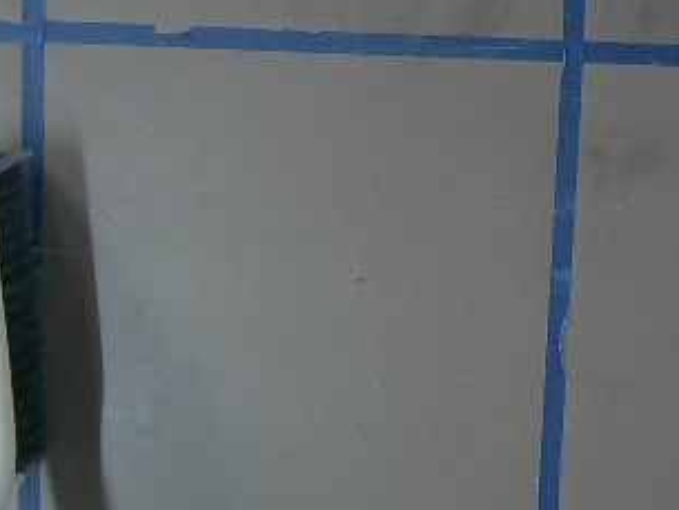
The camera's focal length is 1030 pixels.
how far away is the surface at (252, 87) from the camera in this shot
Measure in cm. It's 47.6 centimeters away.
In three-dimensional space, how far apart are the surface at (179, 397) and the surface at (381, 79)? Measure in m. Just about 0.177 meters.
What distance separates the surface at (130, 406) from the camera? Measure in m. Its depth is about 0.506 meters.
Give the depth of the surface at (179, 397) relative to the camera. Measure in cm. It's 50.3 centimeters away.
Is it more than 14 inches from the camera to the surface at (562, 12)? Yes.
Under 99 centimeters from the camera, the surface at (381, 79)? Yes.
